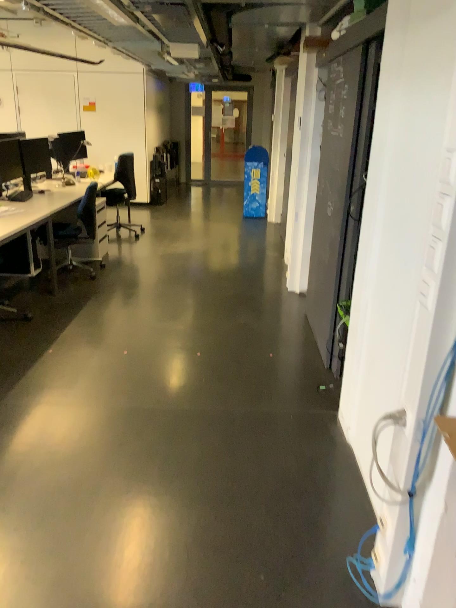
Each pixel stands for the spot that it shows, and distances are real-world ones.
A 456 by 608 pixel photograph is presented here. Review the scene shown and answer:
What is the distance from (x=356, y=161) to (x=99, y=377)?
1.96 m

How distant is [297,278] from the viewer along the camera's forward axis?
471 centimetres

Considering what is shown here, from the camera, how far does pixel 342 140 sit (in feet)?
9.69

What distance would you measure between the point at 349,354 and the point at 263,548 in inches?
42.1

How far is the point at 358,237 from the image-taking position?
8.55 ft

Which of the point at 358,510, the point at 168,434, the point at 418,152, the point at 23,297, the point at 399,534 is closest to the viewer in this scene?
the point at 399,534

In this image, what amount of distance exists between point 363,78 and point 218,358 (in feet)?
6.25

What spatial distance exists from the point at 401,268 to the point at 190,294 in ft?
9.41

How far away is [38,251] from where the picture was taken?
177 inches

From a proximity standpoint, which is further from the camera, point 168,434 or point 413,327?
point 168,434

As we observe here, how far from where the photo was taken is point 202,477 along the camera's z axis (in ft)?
7.48

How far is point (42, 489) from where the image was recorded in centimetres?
217

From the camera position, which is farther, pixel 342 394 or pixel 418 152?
pixel 342 394

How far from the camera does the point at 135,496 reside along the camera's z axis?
215 cm

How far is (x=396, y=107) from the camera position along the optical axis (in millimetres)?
1963

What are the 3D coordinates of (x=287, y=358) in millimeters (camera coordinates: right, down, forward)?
(412, 419, 3455)

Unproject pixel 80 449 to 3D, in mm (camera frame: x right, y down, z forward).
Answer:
(-706, 731, 2438)

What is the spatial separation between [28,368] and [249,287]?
2.26m

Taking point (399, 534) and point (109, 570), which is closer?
point (399, 534)

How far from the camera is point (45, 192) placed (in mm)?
4914

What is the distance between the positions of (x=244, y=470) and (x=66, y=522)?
795 mm

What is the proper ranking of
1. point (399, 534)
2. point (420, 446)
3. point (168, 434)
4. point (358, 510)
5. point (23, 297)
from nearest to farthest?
point (420, 446)
point (399, 534)
point (358, 510)
point (168, 434)
point (23, 297)

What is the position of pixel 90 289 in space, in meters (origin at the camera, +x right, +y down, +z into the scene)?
(-1.26, -0.07, 4.64)
